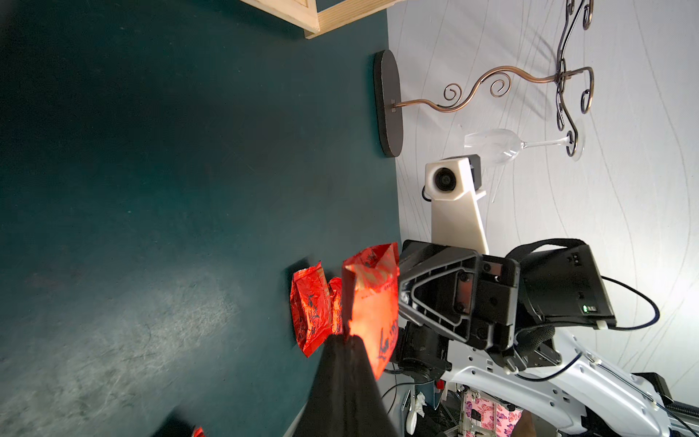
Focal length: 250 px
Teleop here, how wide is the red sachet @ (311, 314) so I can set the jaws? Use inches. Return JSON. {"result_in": 1.9}
